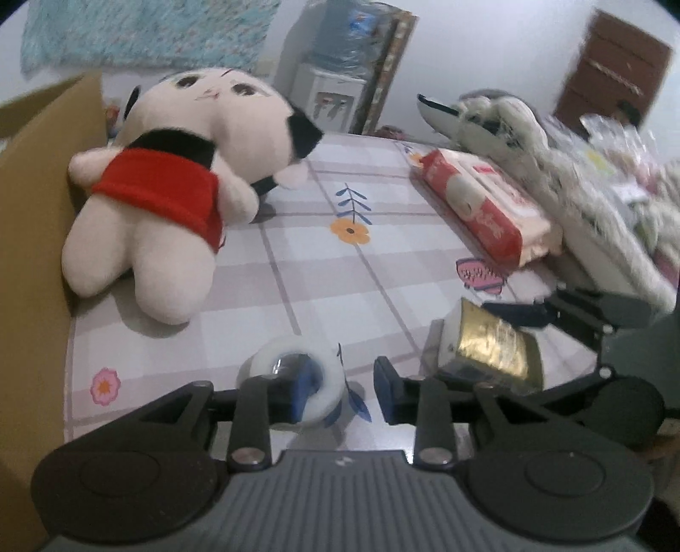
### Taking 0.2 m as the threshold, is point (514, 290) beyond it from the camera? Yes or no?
yes

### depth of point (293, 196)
0.266 m

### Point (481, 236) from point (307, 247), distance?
0.190 m

